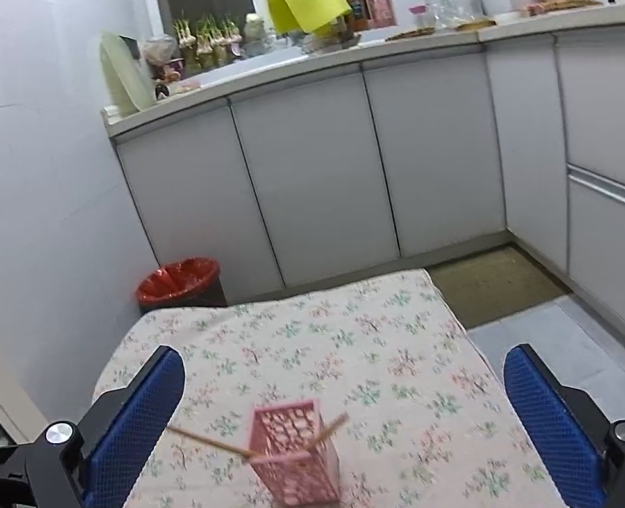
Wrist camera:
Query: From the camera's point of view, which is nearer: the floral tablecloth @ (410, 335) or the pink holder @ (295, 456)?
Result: the pink holder
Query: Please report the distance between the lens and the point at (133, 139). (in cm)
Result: 110.8 cm
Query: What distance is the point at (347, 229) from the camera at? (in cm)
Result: 125.4 cm
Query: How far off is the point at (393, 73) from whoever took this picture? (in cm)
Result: 106.4 cm
